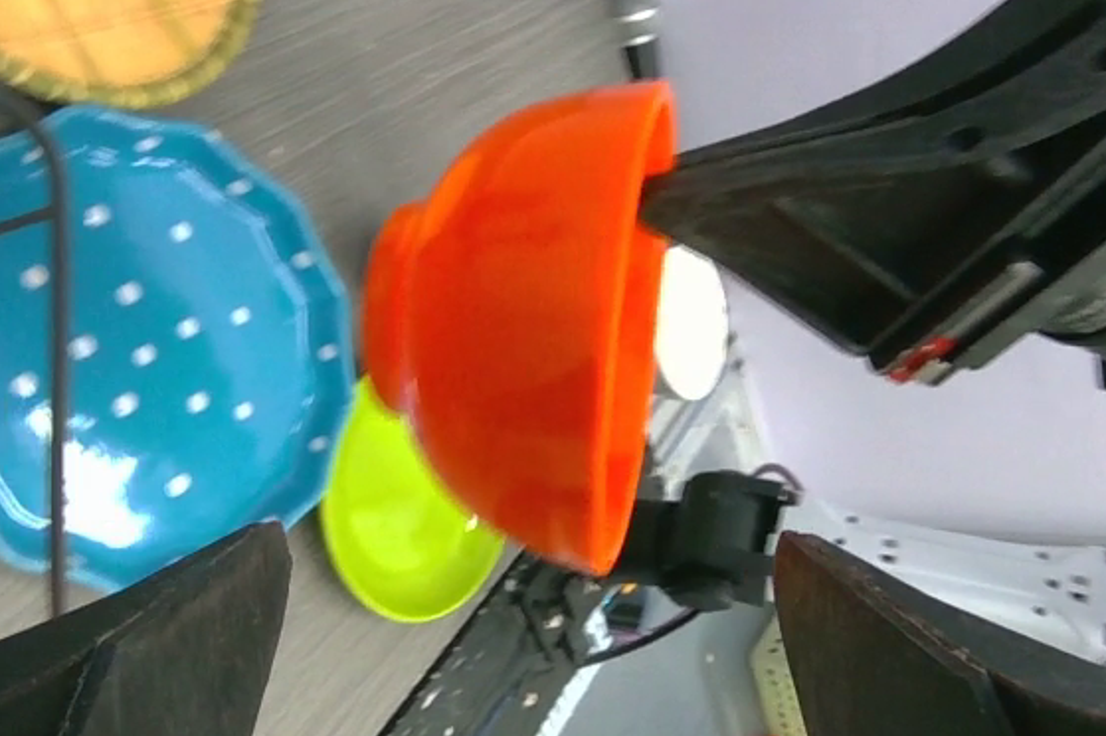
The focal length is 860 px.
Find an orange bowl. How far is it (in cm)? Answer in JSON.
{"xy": [509, 311], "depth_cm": 16.9}
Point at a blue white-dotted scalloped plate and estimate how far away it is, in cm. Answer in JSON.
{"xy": [212, 374], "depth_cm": 38.5}
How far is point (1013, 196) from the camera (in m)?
0.213
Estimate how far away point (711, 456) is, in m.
0.815
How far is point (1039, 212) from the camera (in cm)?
21.2
